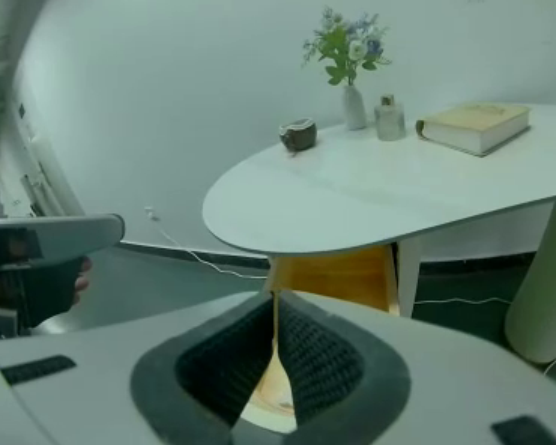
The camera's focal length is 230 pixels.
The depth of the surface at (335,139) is 0.580 m.
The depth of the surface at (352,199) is 0.329 m.
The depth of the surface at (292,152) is 0.585 m.
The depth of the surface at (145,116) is 0.978 m.
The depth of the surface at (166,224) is 1.454 m.
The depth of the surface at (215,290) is 1.303 m.
